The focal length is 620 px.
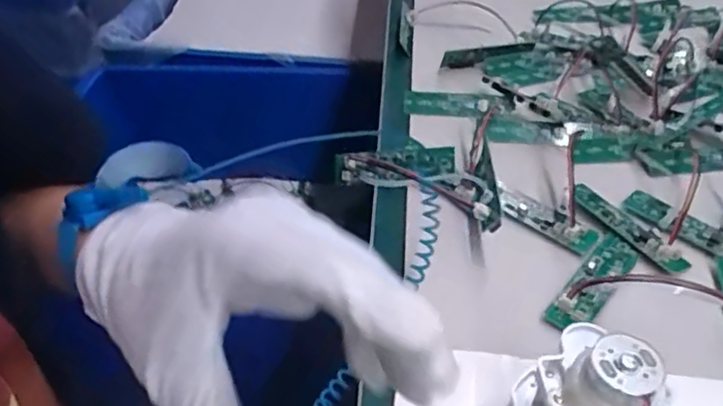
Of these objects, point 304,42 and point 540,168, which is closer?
point 540,168

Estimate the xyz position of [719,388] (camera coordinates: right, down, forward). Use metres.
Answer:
(0.169, 0.088, 0.294)

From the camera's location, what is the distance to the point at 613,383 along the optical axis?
203 mm

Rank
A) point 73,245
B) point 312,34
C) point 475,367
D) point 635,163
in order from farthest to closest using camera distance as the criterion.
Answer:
point 312,34 → point 635,163 → point 475,367 → point 73,245

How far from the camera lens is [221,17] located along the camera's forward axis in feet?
4.648

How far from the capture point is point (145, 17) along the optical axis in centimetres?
109.9

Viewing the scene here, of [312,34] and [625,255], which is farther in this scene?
[312,34]

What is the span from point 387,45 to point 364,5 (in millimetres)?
702

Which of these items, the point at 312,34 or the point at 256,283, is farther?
the point at 312,34

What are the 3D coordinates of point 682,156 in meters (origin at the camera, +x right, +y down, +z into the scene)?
(0.218, -0.032, 0.422)

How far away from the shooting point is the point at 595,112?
0.471m

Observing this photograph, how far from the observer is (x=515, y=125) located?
0.450 m

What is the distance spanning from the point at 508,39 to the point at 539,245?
8.94 inches

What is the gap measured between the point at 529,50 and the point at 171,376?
1.419ft

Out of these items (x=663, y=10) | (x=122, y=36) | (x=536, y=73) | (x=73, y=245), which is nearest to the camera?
(x=73, y=245)

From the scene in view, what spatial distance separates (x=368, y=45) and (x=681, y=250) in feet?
3.149

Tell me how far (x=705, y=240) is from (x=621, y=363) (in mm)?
200

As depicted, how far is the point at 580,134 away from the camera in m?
0.433

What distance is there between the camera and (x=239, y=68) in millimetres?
917

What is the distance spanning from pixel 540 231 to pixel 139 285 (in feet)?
0.800

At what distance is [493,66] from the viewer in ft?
1.679

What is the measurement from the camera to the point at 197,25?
1445 millimetres

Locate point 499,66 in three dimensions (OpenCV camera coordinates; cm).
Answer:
(11.5, -11.3, 51.6)
